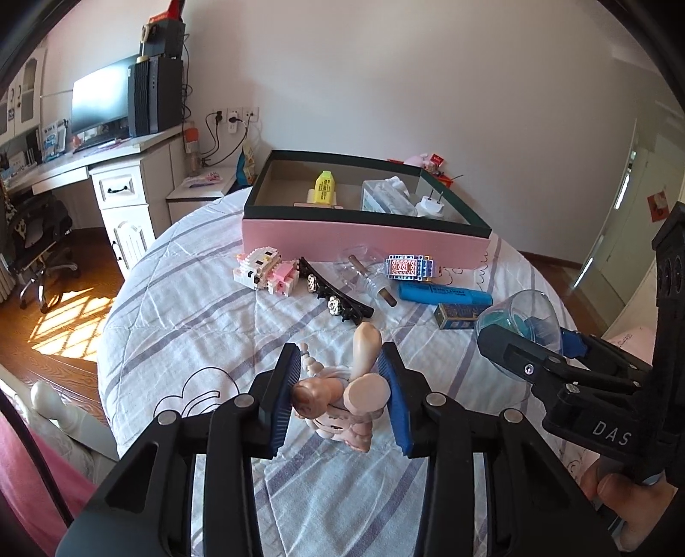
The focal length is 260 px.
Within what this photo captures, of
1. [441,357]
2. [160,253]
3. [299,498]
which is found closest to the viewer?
[299,498]

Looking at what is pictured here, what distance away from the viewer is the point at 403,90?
3.614 feet

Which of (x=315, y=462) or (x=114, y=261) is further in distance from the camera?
(x=114, y=261)

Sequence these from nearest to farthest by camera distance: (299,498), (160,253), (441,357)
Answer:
(299,498) → (441,357) → (160,253)

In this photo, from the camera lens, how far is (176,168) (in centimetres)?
101.2

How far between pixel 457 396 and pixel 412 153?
1.48 m

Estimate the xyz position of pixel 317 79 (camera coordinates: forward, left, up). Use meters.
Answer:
(1.038, 0.098, 1.020)

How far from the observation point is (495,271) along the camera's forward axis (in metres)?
0.31

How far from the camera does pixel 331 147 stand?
4.231ft

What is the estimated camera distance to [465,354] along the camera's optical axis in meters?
0.20

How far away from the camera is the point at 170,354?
15.9cm

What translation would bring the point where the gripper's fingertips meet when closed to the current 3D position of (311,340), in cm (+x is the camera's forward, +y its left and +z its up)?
(6.2, 1.8, -0.9)

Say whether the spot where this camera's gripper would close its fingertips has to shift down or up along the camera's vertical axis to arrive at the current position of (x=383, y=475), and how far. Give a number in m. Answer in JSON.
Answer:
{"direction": "down", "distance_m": 0.076}

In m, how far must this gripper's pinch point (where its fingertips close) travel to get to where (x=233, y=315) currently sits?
0.11

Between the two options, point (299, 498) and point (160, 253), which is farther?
point (160, 253)

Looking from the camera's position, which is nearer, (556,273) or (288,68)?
(288,68)

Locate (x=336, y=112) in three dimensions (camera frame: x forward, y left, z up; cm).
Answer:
(116.3, 0.3, 88.1)

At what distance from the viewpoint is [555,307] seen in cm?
26.6

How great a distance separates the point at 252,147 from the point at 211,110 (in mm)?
326

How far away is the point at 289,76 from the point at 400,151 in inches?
29.38

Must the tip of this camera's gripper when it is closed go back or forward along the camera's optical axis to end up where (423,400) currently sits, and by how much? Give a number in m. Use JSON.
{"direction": "back", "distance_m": 0.054}

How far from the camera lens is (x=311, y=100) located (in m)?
1.11

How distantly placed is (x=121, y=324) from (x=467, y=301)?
1.041 feet

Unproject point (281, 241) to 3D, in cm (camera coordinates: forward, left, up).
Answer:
(25.2, 5.4, 4.0)

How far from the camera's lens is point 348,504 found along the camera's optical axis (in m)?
0.10

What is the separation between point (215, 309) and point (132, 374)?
0.292 feet

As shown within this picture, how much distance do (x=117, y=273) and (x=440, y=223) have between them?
64.33 inches
